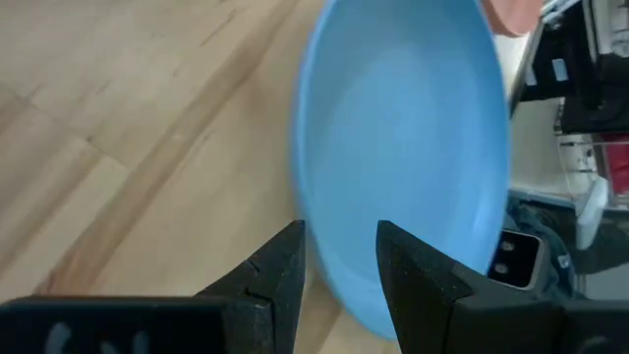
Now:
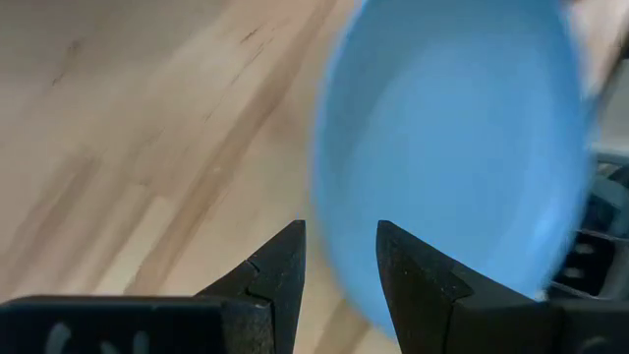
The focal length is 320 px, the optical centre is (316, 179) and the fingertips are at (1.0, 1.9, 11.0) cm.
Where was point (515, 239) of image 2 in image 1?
[456, 236]
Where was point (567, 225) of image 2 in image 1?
[499, 223]
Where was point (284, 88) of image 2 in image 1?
[256, 61]
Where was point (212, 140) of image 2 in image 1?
[176, 102]
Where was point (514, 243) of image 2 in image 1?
[455, 239]
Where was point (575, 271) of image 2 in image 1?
[502, 267]
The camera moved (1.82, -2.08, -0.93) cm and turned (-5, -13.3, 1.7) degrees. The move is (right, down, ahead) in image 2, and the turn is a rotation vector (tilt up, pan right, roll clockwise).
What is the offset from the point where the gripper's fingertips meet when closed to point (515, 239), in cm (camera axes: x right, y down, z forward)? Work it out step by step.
In image 1: (456, 236)
Lens distortion: small
With the camera's turn undone = (456, 236) rotated by (5, 13.3, -1.7) degrees = (556, 208)
Parallax in x = 556 - 515 = 41 px
Pixels from centre = 556 - 316 = 240 px
Depth = (focal length * move right - pixels from centre * move ahead) / parallax = (320 * 1.82 - 240 * (-0.93)) / 41 = (582.4 - (-223.2)) / 41 = 805.6 / 41 = 19.6 cm
Right of the camera = (x - centre x) * depth / focal length = (515 - 316) * 19.6 / 320 = 12.2 cm
Down from the camera = (y - centre y) * depth / focal length = (239 - 179) * 19.6 / 320 = 3.7 cm
Offset = (right, down, depth) - fingertips = (12.2, 3.7, 19.6) - (1.0, 1.9, 11.0) = (11.2, 1.8, 8.6) cm
Would the fingertips close on that exact spot? no
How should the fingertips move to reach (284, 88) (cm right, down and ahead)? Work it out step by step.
In image 1: (256, 61)
Lens distortion: small
With the camera's turn undone = (256, 61) rotated by (5, 13.3, -1.7) degrees = (326, 31)
Parallax in y = 31 - 88 = -57 px
Pixels from centre = 31 - 179 = -148 px
Depth = (focal length * move down - pixels from centre * move ahead) / parallax = (320 * (-2.08) - (-148) * (-0.93)) / (-57) = (-665.6 - 137.64) / (-57) = -803.24 / (-57) = 14.1 cm
Right of the camera = (x - centre x) * depth / focal length = (284 - 316) * 14.1 / 320 = -1.4 cm
Down from the camera = (y - centre y) * depth / focal length = (88 - 179) * 14.1 / 320 = -4.0 cm
Offset = (right, down, depth) - fingertips = (-1.4, -4.0, 14.1) - (1.0, 1.9, 11.0) = (-2.4, -5.9, 3.1) cm
Would the fingertips close on that exact spot? no
